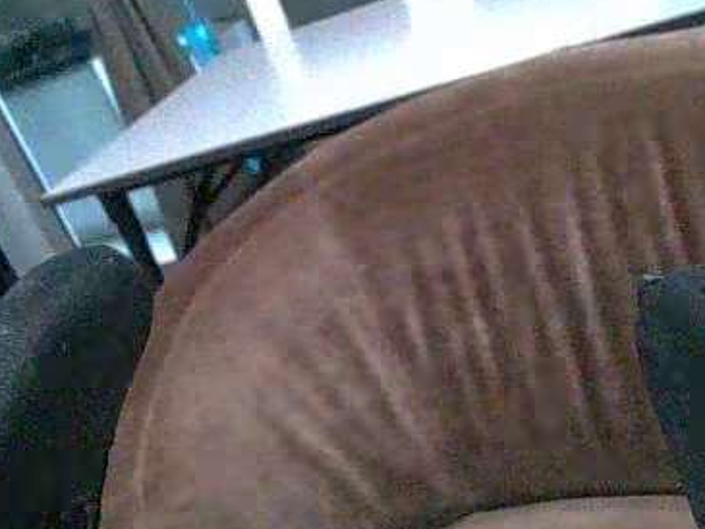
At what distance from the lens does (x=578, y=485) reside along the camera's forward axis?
744 mm

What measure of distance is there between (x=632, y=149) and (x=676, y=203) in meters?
0.058

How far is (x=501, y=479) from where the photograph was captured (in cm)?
75.8

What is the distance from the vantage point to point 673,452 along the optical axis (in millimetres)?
96

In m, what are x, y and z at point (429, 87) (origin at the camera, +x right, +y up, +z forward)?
(0.082, 0.190, 0.843)

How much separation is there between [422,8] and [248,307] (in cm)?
72.5

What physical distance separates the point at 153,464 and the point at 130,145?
1.969 feet

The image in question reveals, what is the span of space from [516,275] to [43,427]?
2.160 feet

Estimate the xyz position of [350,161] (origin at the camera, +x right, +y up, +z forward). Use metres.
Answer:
(-0.002, 0.101, 0.771)

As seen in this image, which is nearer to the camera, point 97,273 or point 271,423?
point 97,273

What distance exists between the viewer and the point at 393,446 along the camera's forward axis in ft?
2.431

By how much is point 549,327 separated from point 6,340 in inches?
26.10

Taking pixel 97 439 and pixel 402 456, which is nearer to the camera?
pixel 97 439

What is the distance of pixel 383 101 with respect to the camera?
0.860 metres

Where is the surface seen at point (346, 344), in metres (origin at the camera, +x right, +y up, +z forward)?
(-0.006, -0.073, 0.728)

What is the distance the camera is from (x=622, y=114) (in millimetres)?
677

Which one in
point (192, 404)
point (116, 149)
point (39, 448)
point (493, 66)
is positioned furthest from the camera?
point (116, 149)

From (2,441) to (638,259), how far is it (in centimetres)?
65.9

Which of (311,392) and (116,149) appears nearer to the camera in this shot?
(311,392)

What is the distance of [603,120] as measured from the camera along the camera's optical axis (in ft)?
2.242

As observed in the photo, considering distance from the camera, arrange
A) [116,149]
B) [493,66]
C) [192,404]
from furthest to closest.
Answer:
[116,149], [493,66], [192,404]

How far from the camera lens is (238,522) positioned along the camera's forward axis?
2.186 feet

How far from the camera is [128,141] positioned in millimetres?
1151
